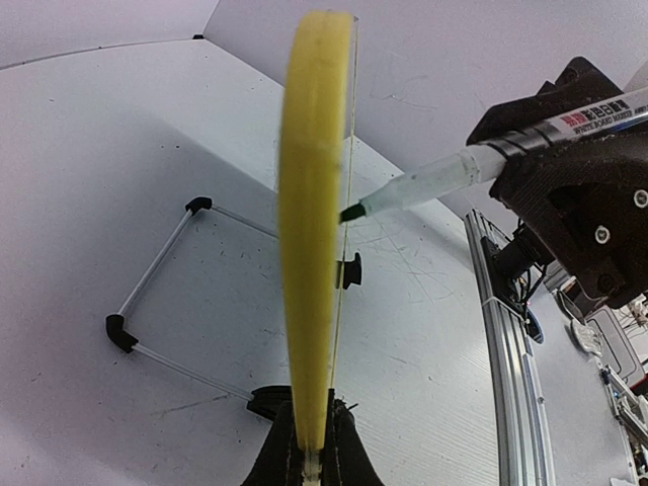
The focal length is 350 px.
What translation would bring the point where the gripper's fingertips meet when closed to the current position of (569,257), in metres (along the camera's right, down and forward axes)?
(0.095, -0.044, 0.012)

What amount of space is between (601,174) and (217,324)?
23.5 centimetres

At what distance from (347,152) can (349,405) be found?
461 millimetres

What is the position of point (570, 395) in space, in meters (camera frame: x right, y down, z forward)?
(0.454, 0.282, 0.452)

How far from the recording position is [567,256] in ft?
0.34

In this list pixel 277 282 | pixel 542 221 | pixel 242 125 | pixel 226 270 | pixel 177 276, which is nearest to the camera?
pixel 542 221

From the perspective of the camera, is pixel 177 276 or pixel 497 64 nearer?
pixel 177 276

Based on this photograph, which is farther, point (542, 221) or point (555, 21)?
point (555, 21)

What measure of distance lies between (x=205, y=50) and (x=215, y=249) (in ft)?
1.78

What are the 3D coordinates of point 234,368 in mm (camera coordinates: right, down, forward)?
(-55, 89, 218)

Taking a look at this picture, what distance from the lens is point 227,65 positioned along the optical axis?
0.61 m

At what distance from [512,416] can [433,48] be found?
25.48 inches

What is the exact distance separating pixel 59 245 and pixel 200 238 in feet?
0.39

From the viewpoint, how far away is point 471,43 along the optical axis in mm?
564

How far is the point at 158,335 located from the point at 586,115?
24.4 centimetres

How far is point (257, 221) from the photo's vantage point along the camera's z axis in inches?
13.33

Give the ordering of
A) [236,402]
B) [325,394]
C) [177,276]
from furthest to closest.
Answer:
[177,276] > [236,402] > [325,394]

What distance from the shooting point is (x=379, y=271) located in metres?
0.40

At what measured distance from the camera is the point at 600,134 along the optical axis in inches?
2.90

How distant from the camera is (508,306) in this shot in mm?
501

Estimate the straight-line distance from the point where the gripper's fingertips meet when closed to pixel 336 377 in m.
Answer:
0.18

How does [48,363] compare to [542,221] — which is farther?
[48,363]

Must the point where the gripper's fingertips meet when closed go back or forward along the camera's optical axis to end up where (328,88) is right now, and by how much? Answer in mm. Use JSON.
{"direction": "back", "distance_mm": 58}

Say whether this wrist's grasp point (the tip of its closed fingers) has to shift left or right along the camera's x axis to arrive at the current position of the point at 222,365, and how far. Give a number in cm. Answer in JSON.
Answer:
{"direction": "left", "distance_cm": 6.3}

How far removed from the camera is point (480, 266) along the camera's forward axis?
57.2cm

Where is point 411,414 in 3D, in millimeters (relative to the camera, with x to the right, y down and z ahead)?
(85, 157, 269)

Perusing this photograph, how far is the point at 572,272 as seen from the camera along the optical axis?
11.2 cm
